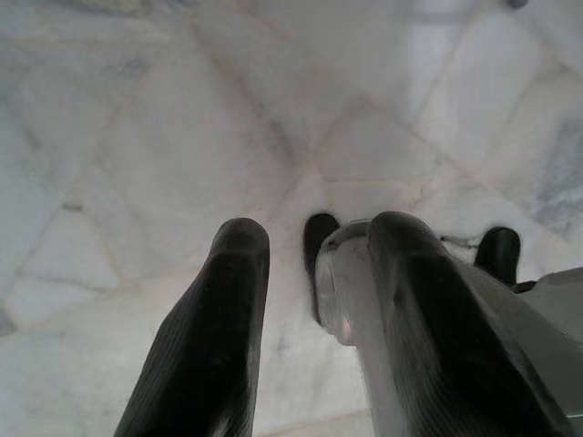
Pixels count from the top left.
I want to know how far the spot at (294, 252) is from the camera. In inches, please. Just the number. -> 25.6
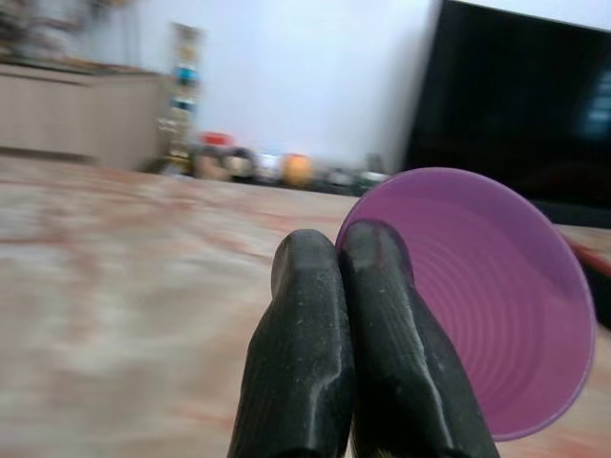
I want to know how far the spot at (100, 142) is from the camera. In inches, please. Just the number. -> 34.2
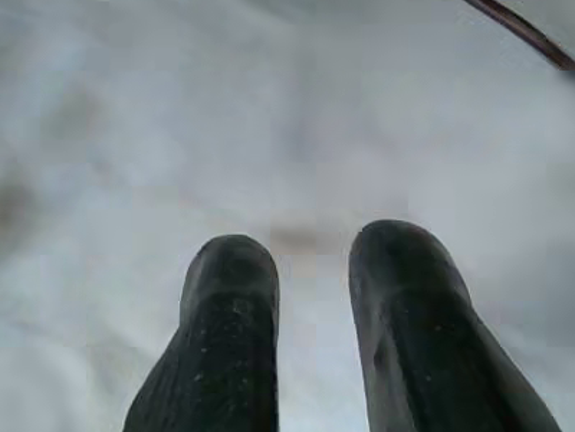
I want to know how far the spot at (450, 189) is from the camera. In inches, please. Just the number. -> 35.0
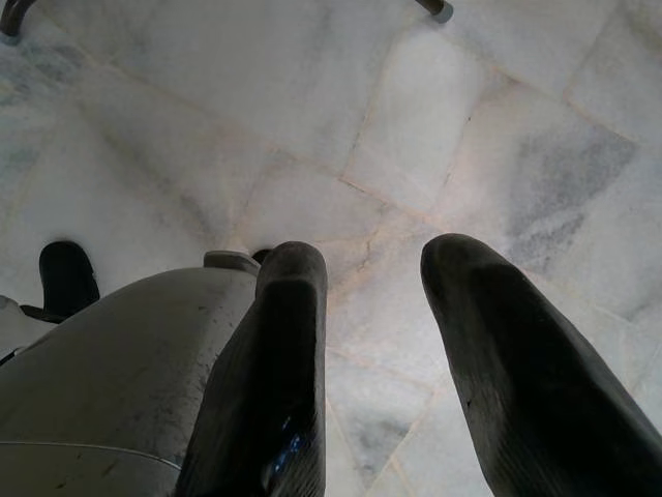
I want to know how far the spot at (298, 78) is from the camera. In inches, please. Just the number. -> 24.5
